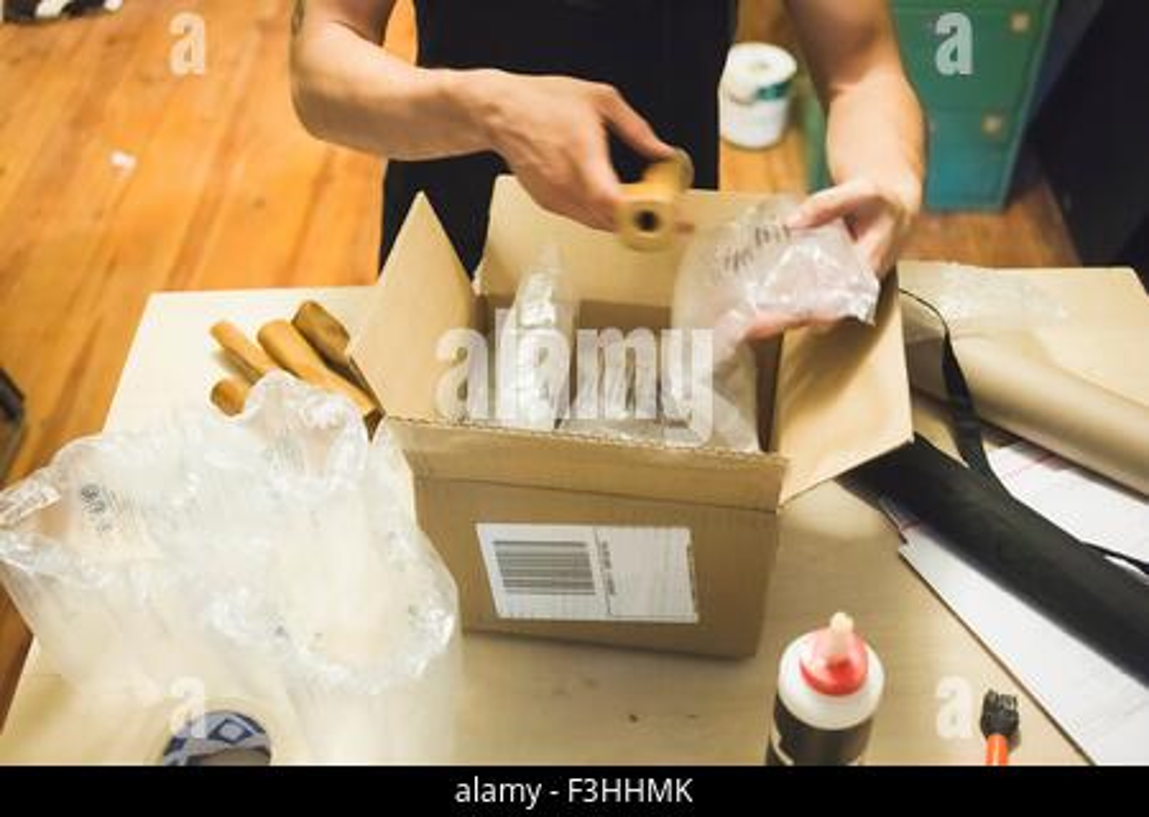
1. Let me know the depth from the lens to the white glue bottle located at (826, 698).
3.6 feet
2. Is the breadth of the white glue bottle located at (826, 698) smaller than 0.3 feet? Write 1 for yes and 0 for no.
1
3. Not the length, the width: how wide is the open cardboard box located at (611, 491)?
1.1 feet
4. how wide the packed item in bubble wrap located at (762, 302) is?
0.5 feet
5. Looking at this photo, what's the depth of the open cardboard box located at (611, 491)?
4.0 feet
